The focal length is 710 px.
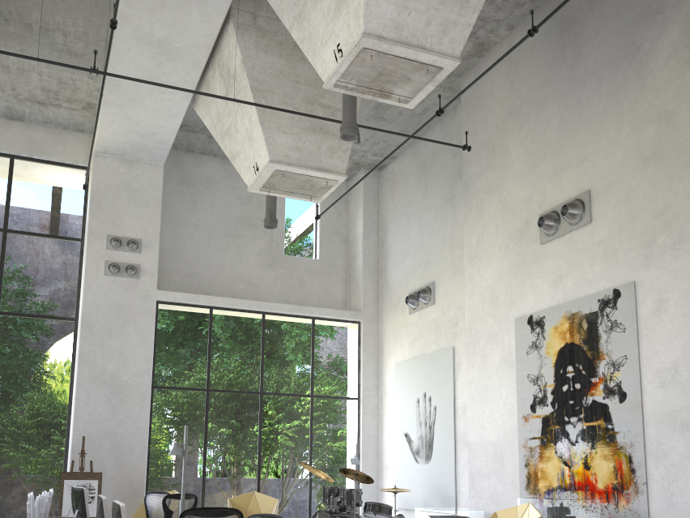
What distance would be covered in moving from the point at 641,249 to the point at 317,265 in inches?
359

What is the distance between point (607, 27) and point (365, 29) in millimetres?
4026

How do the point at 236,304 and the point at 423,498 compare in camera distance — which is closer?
the point at 423,498

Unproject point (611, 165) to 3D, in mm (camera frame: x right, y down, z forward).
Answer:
(3418, -1175, 9458)

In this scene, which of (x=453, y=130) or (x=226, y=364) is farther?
(x=226, y=364)

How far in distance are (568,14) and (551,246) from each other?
11.0ft

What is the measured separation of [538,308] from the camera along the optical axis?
1034 cm

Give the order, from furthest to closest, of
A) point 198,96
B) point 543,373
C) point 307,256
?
point 307,256
point 198,96
point 543,373

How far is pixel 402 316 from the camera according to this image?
597 inches

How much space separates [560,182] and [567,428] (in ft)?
11.3

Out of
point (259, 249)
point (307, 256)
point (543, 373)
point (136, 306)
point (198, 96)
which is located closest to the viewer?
point (543, 373)

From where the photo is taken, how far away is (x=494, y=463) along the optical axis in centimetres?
1071

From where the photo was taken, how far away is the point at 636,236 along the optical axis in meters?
8.84

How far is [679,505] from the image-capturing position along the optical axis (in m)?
7.57

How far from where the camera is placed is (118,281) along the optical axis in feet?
46.2

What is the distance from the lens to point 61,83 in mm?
13638

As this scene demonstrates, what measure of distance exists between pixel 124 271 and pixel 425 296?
6.01 m

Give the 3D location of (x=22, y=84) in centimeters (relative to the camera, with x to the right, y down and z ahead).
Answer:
(-602, -322, 1367)

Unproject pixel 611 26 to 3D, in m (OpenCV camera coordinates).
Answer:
(3.49, -3.02, 9.90)

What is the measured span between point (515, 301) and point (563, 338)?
1.29m

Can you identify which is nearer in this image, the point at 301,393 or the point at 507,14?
the point at 507,14

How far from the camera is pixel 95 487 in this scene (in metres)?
12.3

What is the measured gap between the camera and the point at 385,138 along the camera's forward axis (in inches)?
615
